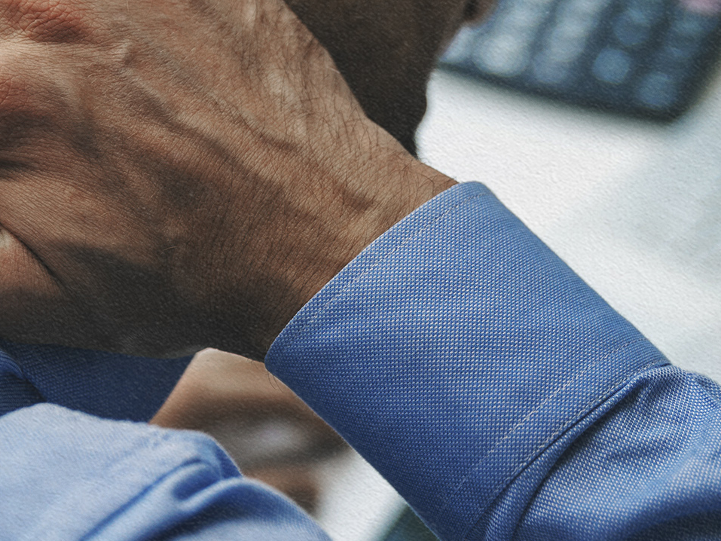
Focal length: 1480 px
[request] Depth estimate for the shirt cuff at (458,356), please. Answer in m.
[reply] Estimated at 0.415 m.
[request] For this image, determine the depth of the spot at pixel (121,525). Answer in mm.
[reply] Approximately 325 mm.
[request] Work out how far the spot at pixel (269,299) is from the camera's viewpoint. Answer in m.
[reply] Estimated at 0.433 m.
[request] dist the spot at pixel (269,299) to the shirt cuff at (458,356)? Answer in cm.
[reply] Somewhere around 6.0 cm.
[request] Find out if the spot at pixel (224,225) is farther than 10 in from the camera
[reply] yes
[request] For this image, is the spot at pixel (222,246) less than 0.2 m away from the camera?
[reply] no
